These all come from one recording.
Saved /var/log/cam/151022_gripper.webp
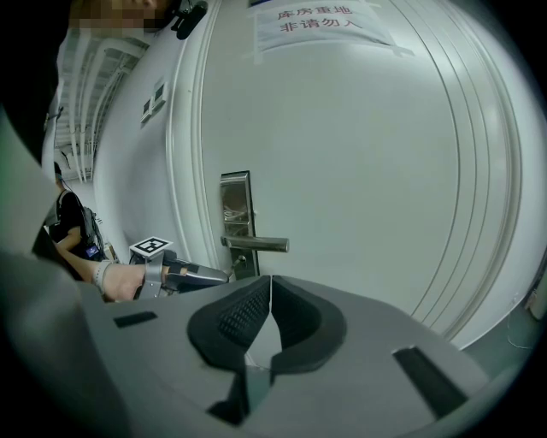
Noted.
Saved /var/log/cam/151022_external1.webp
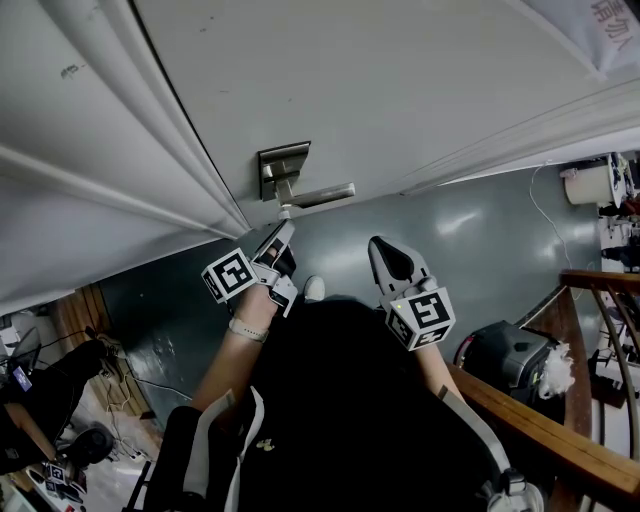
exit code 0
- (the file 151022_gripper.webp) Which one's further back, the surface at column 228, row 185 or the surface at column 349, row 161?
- The surface at column 228, row 185 is deeper.
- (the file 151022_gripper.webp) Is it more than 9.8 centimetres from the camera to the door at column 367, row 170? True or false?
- true
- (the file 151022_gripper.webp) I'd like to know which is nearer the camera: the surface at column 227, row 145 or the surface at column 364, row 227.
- It looks like the surface at column 364, row 227 is nearer.
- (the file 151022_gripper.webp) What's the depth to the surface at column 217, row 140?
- The surface at column 217, row 140 sits about 25.2 centimetres away.
